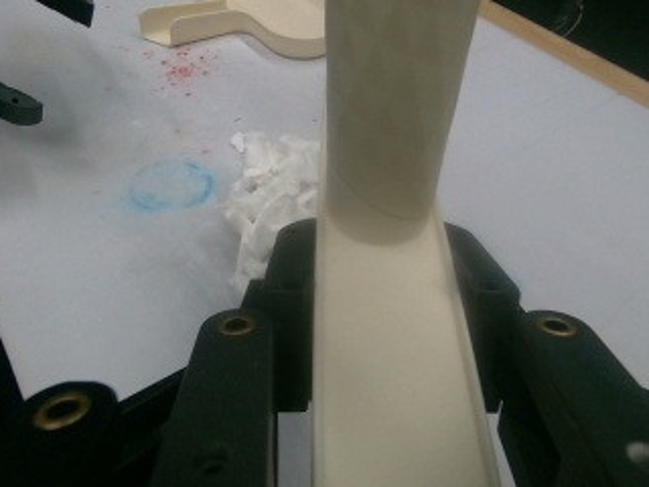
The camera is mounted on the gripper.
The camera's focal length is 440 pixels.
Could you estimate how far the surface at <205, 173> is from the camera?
0.278 meters
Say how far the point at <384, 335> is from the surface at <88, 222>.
0.219 meters
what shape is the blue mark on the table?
it's a slightly oval ring.
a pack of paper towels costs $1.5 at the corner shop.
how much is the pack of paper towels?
$1.5
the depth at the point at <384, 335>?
0.080 meters
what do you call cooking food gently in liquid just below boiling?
simmering
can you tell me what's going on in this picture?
a black gripper is holding a long cream-coloured piece over a pale surface, with a pile of crumpled white stuff, some red specks and a blue mark nearby.
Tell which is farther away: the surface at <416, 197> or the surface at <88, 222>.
the surface at <88, 222>
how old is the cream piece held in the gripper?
can't tell from the photo
